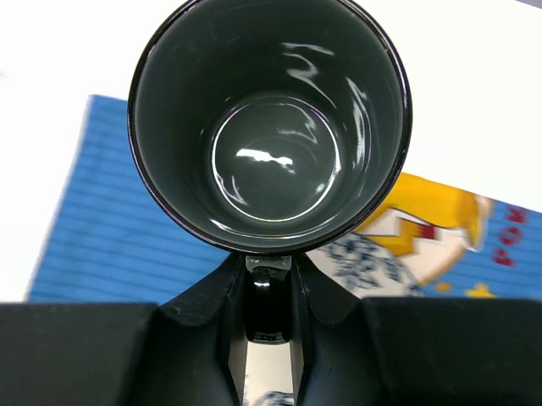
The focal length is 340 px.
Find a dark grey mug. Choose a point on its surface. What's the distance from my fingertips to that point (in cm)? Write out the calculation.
Where the fingertips would meet: at (268, 248), depth ≈ 14.9 cm
Dark grey mug: at (269, 106), depth ≈ 14.3 cm
Forward = object depth - fingertip depth = 14.3 - 14.9 = -0.6 cm
Right of the fingertips ≈ 0.1 cm
Down from the fingertips ≈ -6.2 cm
Total distance = √(forward² + right² + down²) = √((-0.6)² + 0.1² + (-6.2)²) = 6.2 cm
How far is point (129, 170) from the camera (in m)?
0.306
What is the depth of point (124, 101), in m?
0.314
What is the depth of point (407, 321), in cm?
3.2
